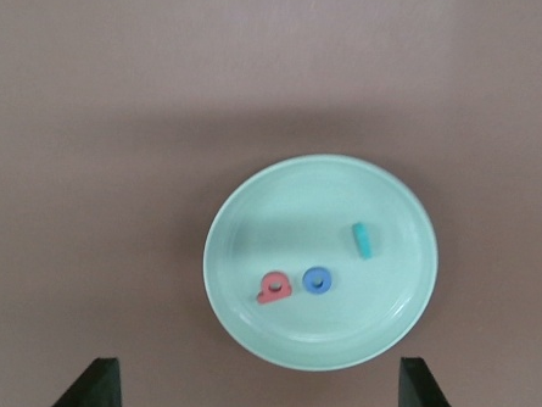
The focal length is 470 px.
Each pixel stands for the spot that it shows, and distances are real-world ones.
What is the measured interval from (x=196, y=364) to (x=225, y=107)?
0.813ft

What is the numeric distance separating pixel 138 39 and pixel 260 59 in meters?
0.097

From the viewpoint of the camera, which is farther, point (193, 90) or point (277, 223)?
point (277, 223)

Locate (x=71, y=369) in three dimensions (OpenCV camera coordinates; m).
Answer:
(-0.192, 0.160, 0.466)

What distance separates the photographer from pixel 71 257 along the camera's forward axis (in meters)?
0.431

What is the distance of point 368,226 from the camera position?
1.344 ft

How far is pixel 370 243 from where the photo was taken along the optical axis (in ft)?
1.360

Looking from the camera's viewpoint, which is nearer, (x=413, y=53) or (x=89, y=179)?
(x=413, y=53)

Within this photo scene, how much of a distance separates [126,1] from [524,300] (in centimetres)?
43.4

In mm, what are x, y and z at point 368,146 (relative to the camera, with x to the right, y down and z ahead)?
(83, -48, 395)

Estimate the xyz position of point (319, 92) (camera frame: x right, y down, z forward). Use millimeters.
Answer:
(40, -91, 383)

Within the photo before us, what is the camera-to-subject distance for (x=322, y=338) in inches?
17.42

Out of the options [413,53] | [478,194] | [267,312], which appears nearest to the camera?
[413,53]

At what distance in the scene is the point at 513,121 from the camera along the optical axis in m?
0.385

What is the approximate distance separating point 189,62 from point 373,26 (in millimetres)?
149

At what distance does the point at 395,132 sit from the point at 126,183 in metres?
0.233

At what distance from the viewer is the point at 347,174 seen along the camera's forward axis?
0.390 metres

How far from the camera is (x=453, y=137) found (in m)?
0.391

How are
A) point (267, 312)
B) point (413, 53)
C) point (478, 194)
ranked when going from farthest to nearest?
point (267, 312) > point (478, 194) > point (413, 53)

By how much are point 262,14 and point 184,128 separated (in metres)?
0.112

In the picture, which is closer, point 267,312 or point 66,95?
point 66,95

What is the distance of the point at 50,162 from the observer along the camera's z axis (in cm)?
40.5

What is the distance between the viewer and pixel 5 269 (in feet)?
1.431
